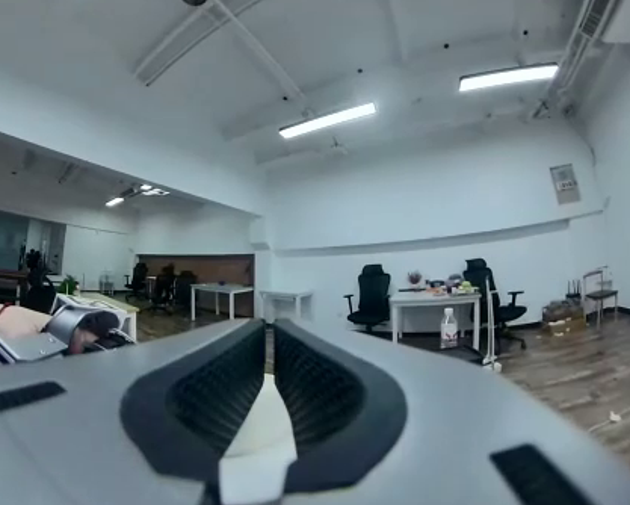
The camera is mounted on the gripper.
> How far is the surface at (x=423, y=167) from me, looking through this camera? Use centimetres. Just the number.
313.7
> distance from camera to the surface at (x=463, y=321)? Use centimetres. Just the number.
299.0
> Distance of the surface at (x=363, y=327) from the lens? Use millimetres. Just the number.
3585
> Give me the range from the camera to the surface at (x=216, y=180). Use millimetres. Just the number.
2934
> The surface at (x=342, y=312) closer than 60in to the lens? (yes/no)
No.
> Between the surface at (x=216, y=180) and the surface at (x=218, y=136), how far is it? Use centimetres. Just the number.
71.4
